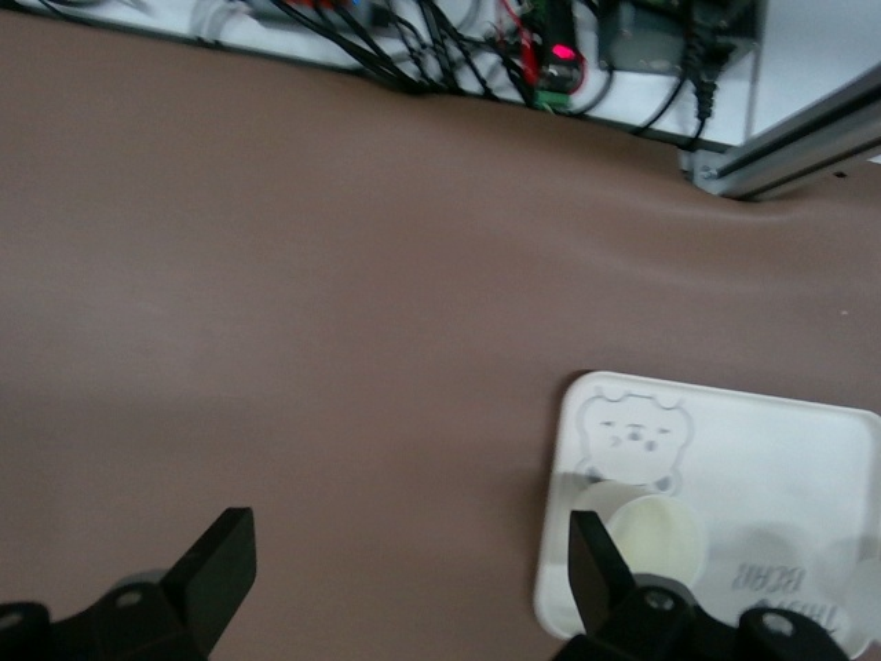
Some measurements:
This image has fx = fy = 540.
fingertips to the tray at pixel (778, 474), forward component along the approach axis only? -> 29.9 centimeters
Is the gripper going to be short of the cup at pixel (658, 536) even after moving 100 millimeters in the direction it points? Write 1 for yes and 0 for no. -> 1
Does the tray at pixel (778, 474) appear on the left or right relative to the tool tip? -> right
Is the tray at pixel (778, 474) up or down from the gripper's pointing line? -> down
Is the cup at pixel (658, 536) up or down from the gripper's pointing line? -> down
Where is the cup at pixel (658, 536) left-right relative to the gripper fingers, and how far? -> right by 18.2 centimeters
